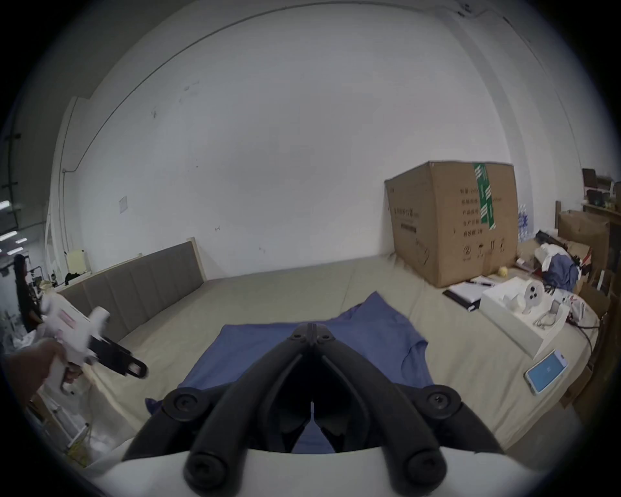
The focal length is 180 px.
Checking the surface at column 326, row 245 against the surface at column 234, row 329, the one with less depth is the surface at column 234, row 329.
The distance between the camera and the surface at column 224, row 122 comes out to 44 in.
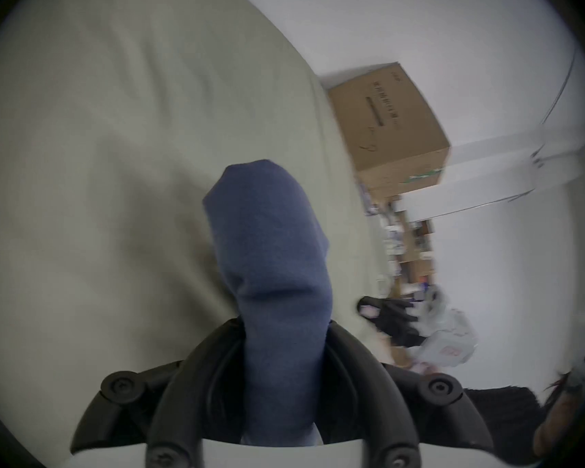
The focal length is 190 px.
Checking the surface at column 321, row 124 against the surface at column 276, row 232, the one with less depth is the surface at column 276, row 232.
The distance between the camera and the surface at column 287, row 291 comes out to 3 in.
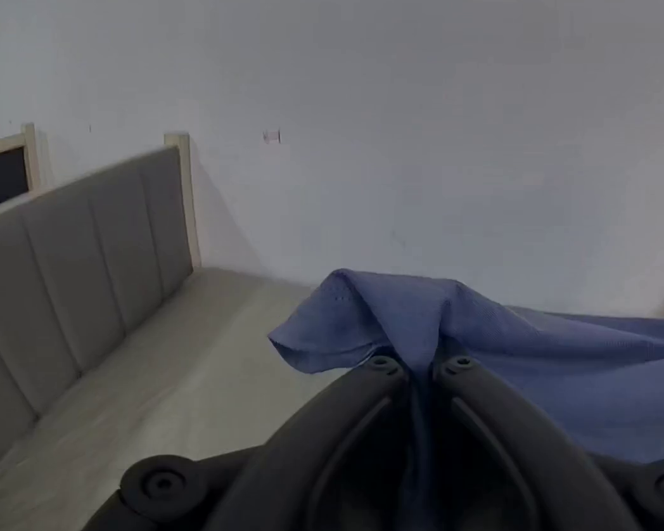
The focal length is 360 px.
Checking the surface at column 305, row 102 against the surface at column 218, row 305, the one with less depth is the surface at column 305, row 102.
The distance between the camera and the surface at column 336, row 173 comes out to 33 in.
